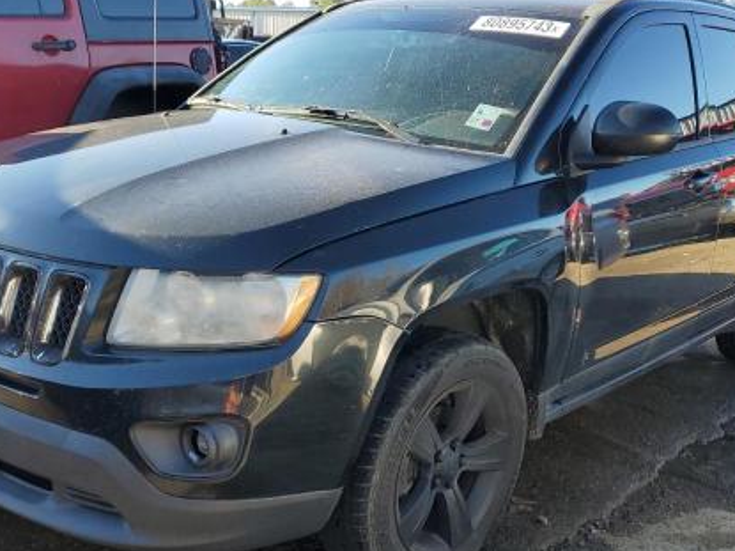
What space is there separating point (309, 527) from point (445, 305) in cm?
70

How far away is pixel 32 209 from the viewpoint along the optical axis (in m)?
2.54

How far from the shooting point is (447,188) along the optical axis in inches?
106

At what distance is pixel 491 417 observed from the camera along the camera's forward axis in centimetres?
295

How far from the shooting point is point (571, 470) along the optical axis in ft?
12.4

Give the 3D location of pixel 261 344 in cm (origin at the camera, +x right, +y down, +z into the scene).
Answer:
(-25, 17, 227)

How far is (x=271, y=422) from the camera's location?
89.5 inches

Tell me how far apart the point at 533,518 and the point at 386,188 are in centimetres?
146

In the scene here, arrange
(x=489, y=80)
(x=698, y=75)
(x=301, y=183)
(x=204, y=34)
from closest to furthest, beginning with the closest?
(x=301, y=183)
(x=489, y=80)
(x=698, y=75)
(x=204, y=34)

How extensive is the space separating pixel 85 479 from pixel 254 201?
2.67 ft

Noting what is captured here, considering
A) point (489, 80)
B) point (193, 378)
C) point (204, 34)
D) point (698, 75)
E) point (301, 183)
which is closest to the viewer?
point (193, 378)

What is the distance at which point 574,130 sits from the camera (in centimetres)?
310

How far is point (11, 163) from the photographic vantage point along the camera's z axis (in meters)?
2.96

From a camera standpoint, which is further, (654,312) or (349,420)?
(654,312)

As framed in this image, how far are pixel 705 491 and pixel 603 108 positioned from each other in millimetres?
1579

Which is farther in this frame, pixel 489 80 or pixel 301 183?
pixel 489 80

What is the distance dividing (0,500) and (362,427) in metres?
0.95

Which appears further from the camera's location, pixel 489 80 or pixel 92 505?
pixel 489 80

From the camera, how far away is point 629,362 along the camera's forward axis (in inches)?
143

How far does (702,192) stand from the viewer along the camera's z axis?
3.74 metres

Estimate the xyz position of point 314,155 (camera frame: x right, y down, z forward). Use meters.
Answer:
(-0.16, -0.37, 2.93)

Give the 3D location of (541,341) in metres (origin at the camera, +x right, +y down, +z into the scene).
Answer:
(0.56, 0.21, 3.07)

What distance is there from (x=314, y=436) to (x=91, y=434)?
0.53 m
